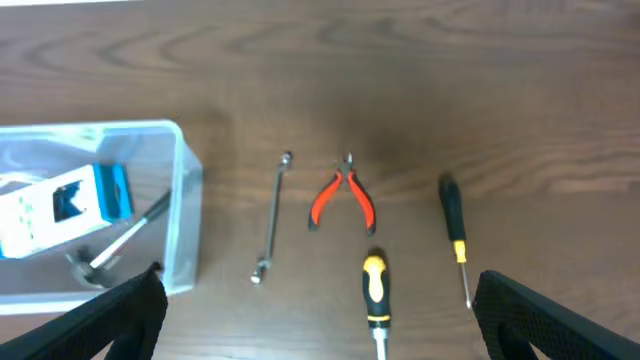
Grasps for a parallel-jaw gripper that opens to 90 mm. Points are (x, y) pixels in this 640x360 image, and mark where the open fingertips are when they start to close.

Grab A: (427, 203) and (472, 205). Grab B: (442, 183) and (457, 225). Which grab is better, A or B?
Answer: A

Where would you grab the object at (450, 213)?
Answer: [[436, 222], [467, 221]]

